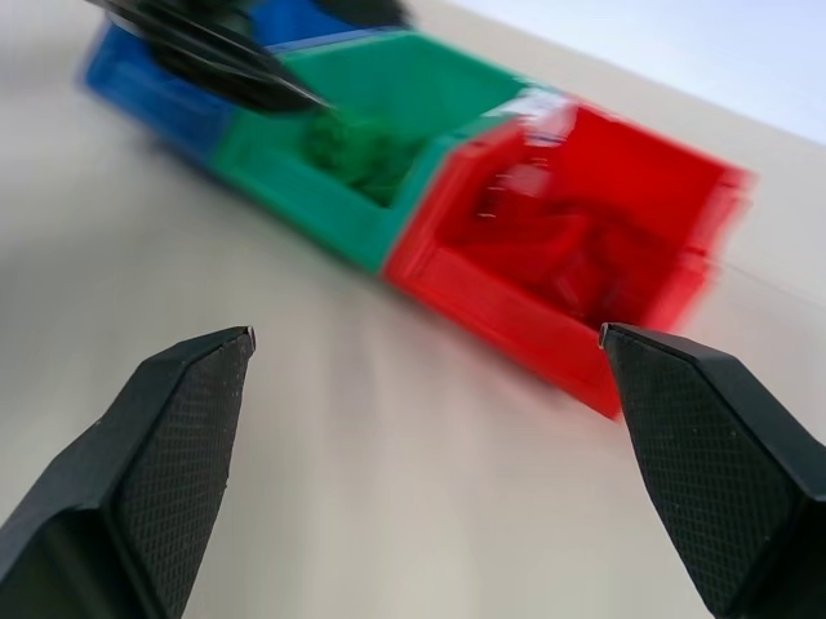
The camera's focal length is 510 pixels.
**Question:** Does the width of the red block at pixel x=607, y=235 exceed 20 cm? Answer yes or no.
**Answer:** no

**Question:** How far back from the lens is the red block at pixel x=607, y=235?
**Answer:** The depth is 305 mm.

